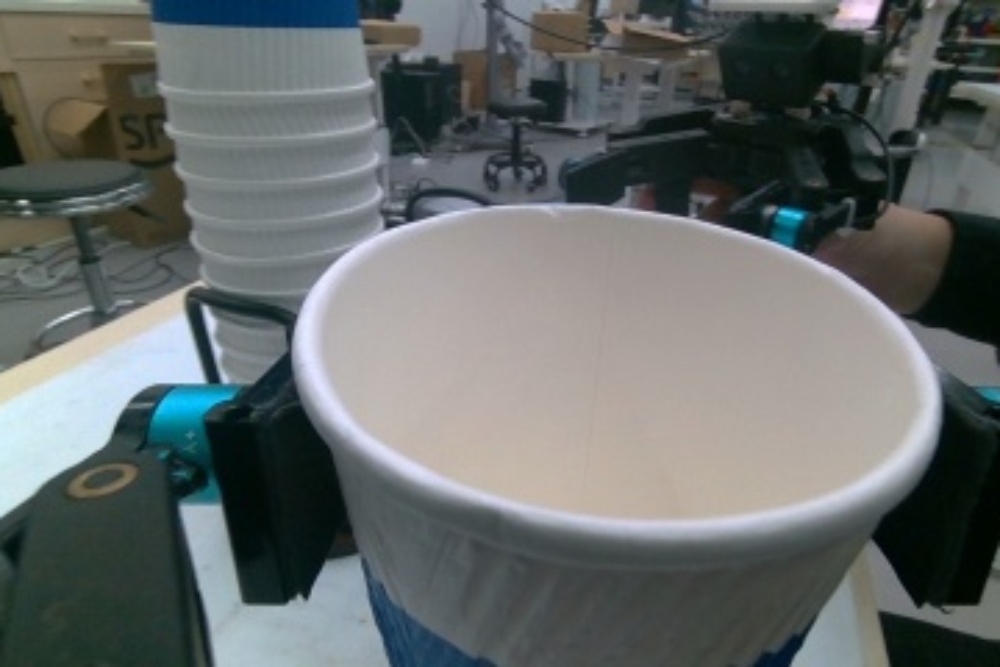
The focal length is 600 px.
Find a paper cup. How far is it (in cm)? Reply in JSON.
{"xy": [620, 401], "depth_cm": 10.3}
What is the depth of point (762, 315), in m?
0.089
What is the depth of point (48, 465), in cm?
33.4
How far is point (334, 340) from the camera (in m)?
0.075
